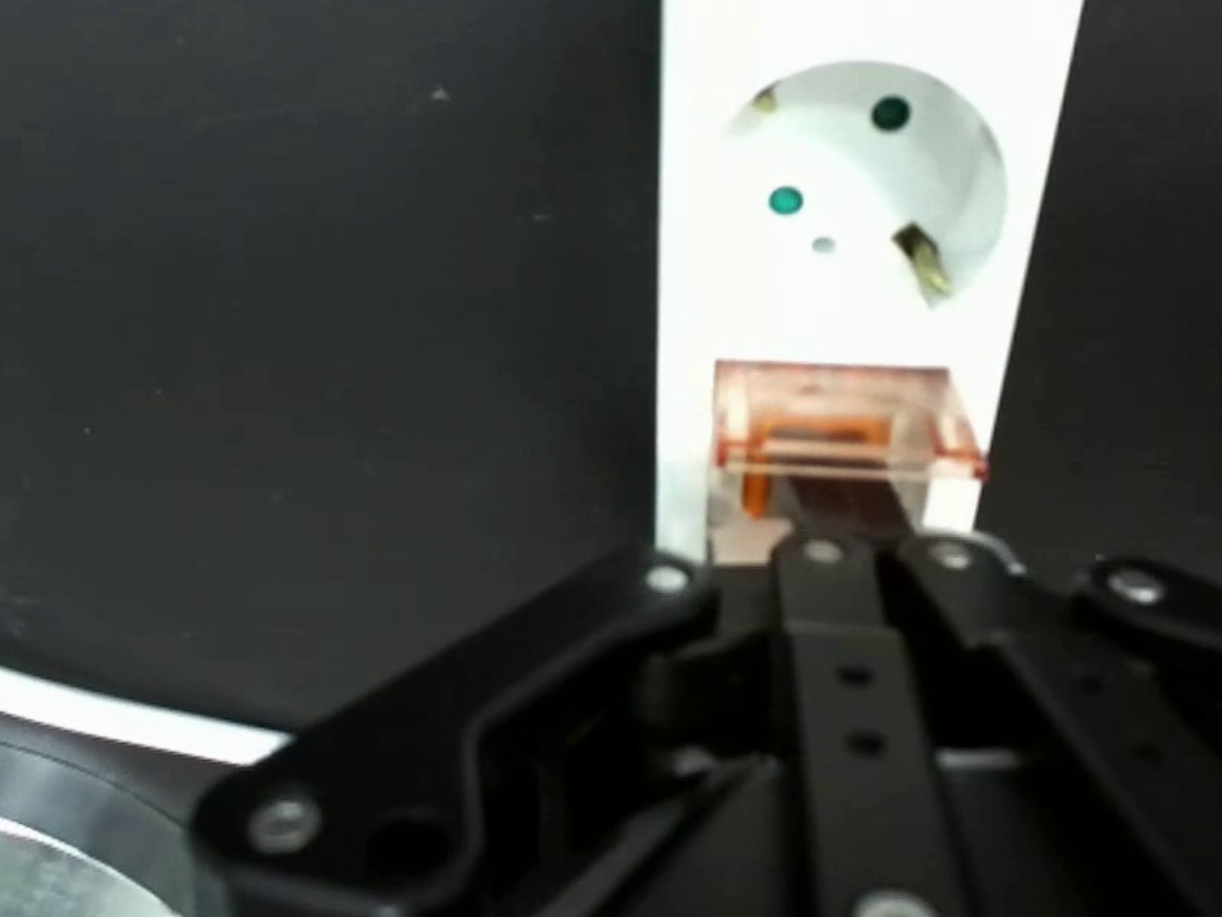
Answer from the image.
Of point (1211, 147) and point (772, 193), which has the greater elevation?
Point (772, 193).
